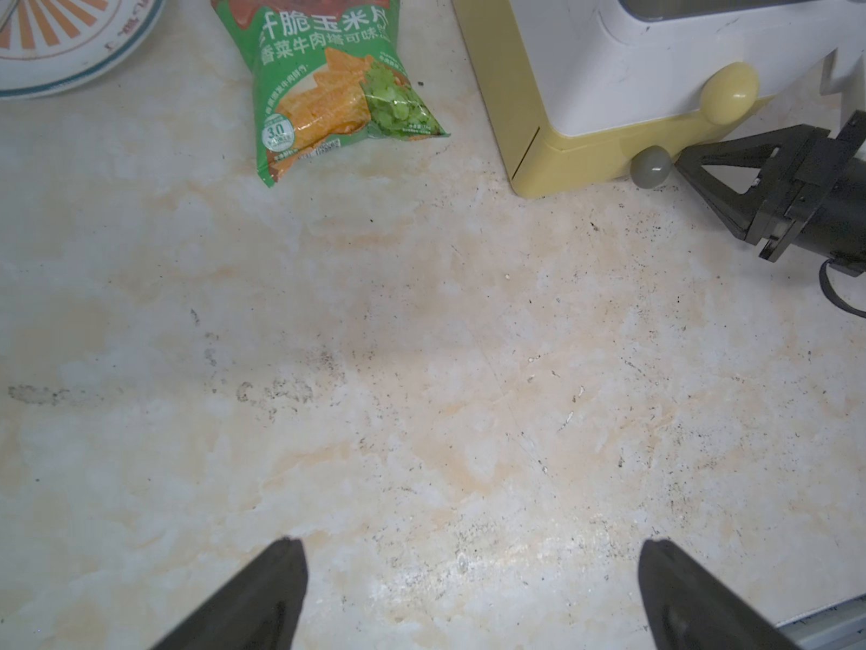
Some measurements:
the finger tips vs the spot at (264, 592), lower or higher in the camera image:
Higher
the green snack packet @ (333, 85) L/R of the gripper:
Left
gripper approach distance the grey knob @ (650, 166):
0.235 m
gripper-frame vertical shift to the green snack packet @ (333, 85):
0.120 m up
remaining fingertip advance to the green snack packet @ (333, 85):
0.202 m
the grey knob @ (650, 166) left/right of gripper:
Right
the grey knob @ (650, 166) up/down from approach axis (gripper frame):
0.077 m up
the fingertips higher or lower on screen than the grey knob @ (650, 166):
Lower
